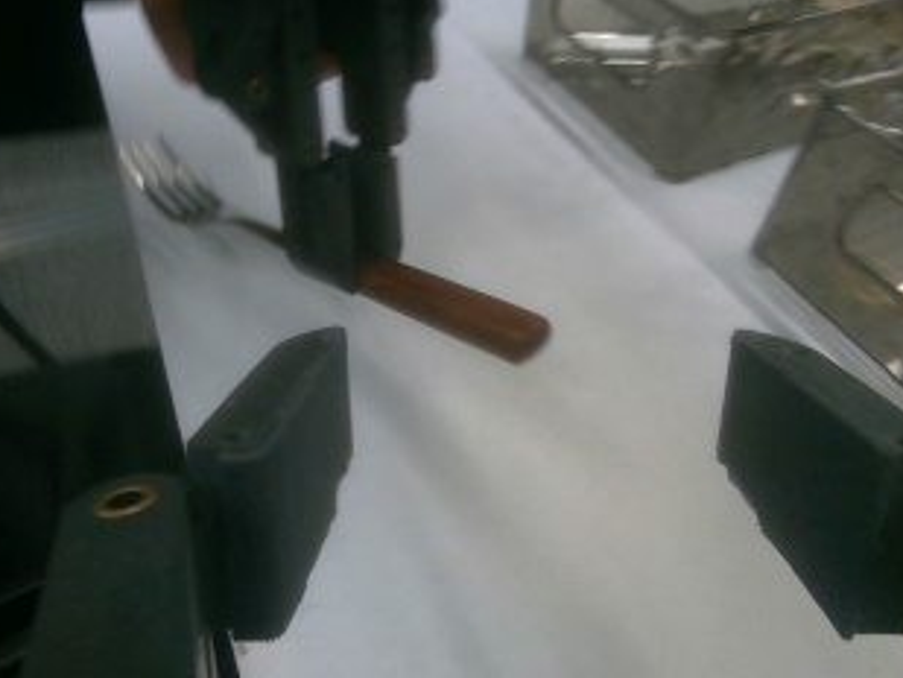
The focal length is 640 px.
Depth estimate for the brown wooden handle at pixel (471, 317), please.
17.3 centimeters
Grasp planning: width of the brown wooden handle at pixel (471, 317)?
1.3 centimeters
